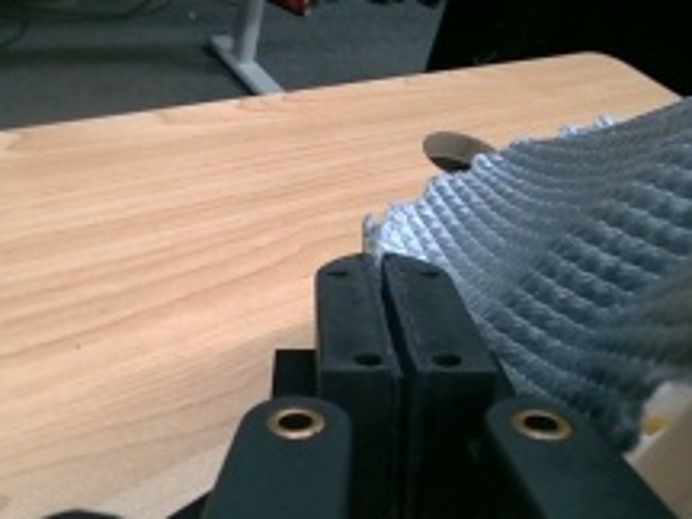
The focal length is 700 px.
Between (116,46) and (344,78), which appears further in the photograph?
(344,78)

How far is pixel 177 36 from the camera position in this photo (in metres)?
1.813

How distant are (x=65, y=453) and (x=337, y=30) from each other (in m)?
2.073

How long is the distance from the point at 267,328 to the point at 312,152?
12.6 cm

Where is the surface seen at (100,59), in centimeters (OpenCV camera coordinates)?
(-58.2, -47.5, 162.9)

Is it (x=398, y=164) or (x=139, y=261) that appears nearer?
(x=139, y=261)

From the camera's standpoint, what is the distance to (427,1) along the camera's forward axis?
247.2cm

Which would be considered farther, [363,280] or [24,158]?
[24,158]

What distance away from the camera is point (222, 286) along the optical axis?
0.265 m

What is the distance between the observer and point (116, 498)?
19.1 cm

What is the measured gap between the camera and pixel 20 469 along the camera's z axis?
0.190m

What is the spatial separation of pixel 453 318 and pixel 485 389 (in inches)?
0.57

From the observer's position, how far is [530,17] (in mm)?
1360

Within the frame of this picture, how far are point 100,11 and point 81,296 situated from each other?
179.3cm

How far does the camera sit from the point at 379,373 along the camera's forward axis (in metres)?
0.080

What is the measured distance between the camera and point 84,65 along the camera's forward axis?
1.587 m

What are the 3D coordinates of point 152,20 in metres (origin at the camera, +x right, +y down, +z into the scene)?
(-0.520, -0.638, 1.847)
